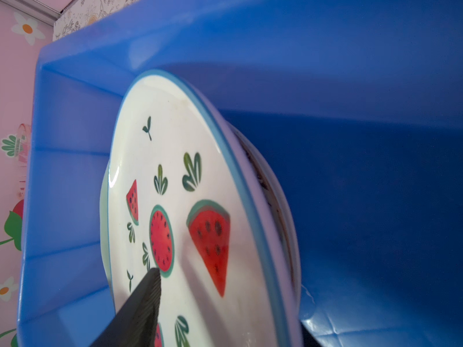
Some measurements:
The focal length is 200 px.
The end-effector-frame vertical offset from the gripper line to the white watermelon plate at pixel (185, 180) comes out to 4.2 cm up.
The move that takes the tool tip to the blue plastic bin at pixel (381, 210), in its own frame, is 8.8 cm right, 2.7 cm up and 1.5 cm forward.
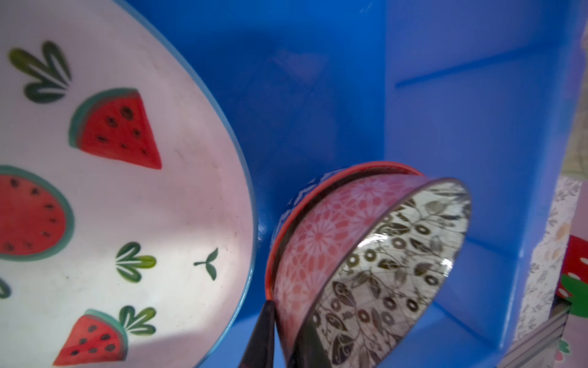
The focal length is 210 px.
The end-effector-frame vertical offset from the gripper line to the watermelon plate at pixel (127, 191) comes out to 4.4 cm up.
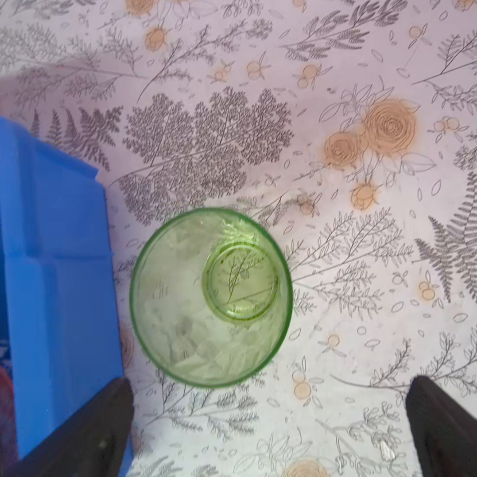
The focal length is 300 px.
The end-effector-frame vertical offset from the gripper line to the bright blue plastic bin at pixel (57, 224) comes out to 0.5 cm up.
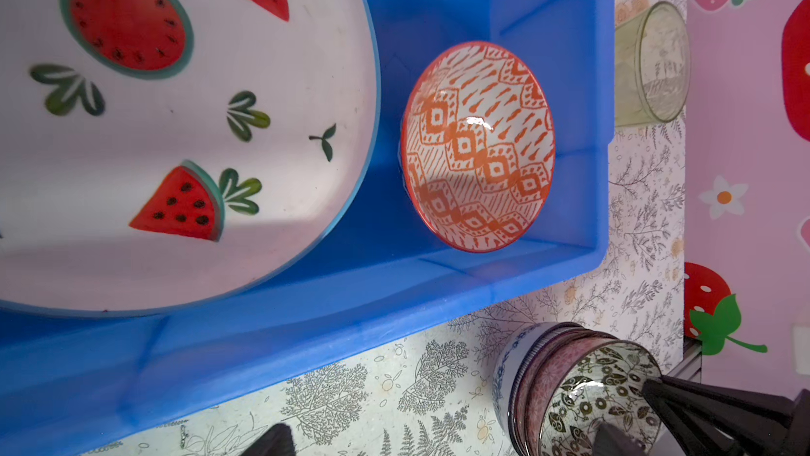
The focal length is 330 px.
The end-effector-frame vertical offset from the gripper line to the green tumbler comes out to 9.7 cm up.
